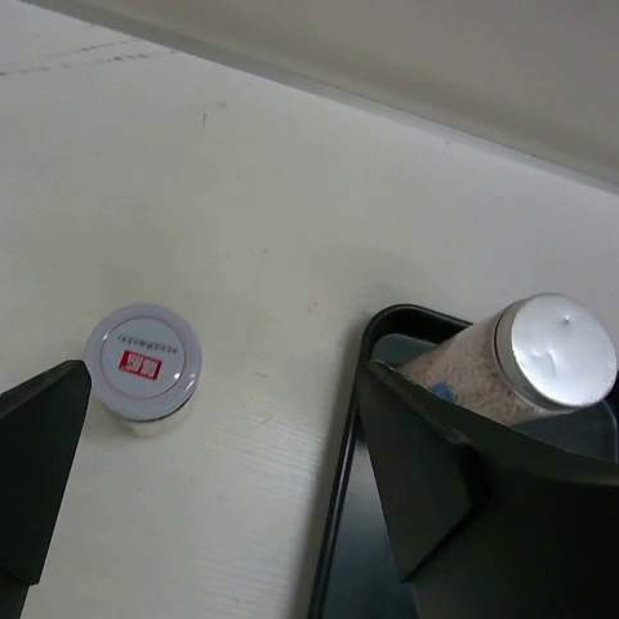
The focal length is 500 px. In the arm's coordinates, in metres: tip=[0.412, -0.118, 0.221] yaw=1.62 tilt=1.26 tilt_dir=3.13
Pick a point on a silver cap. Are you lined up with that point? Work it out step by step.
Silver cap: at (553, 348)
Going straight down, the gripper lands at: (174, 453)
Error right in the image ≈ 0.167 m
Error up in the image ≈ 0.033 m
Image right, in the arm's axes = (cos(yaw), sin(yaw)) = (cos(1.62), sin(1.62)) = (-0.049, 0.999)
Image up, in the arm's axes = (-sin(yaw), cos(yaw)) = (-0.999, -0.049)
Move = error right × image right + error up × image up = 0.167 × (-0.049, 0.999) + 0.033 × (-0.999, -0.049) = (-0.041, 0.165) m
Goal = tip + move = (0.412, -0.118) + (-0.041, 0.165) = (0.371, 0.047) m
Distance to move = √((-0.041)² + 0.165²) = 0.170 m
Lined up (within 0.02 m)? 0.170 ≥ 0.02, so no
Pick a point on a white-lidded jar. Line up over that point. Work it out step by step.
White-lidded jar: at (145, 360)
Going straight down, the gripper lands at: (174, 453)
Error right in the image ≈ -0.023 m
Error up in the image ≈ 0.037 m
Image right, in the arm's axes = (cos(yaw), sin(yaw)) = (cos(1.62), sin(1.62)) = (-0.049, 0.999)
Image up, in the arm's axes = (-sin(yaw), cos(yaw)) = (-0.999, -0.049)
Move = error right × image right + error up × image up = -0.023 × (-0.049, 0.999) + 0.037 × (-0.999, -0.049) = (-0.036, -0.025) m
Goal = tip + move = (0.412, -0.118) + (-0.036, -0.025) = (0.376, -0.143) m
Distance to move = √((-0.036)² + (-0.025)²) = 0.044 m
Already lined up (within 0.02 m)? 0.044 ≥ 0.02, so no
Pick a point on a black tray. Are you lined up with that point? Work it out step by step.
Black tray: at (356, 580)
Going straight down, the gripper lands at: (174, 453)
Error right in the image ≈ 0.122 m
Error up in the image ≈ -0.081 m
Image right, in the arm's axes = (cos(yaw), sin(yaw)) = (cos(1.62), sin(1.62)) = (-0.049, 0.999)
Image up, in the arm's axes = (-sin(yaw), cos(yaw)) = (-0.999, -0.049)
Move = error right × image right + error up × image up = 0.122 × (-0.049, 0.999) + (-0.081) × (-0.999, -0.049) = (0.075, 0.126) m
Goal = tip + move = (0.412, -0.118) + (0.075, 0.126) = (0.487, 0.008) m
Distance to move = √(0.075² + 0.126²) = 0.147 m
Lined up (within 0.02 m)? 0.147 ≥ 0.02, so no
